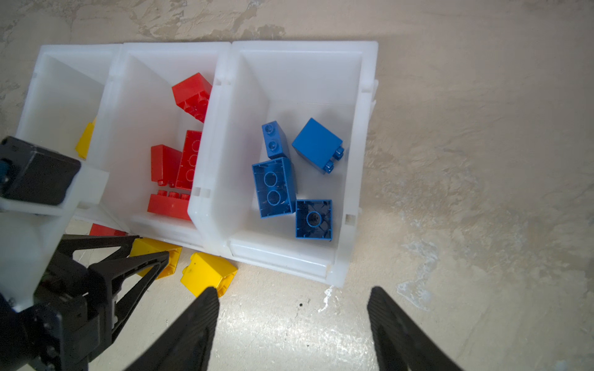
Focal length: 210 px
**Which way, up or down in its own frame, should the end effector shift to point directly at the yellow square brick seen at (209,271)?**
down

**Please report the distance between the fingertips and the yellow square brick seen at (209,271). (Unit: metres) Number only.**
0.146

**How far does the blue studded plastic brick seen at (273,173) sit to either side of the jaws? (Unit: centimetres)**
2.0 left

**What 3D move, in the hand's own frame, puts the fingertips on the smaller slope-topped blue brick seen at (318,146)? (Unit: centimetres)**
2.2 right / 2.9 up / 13.1 forward

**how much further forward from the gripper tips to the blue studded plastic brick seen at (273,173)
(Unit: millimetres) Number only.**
111

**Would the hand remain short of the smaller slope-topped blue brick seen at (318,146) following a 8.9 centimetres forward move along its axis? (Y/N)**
Y

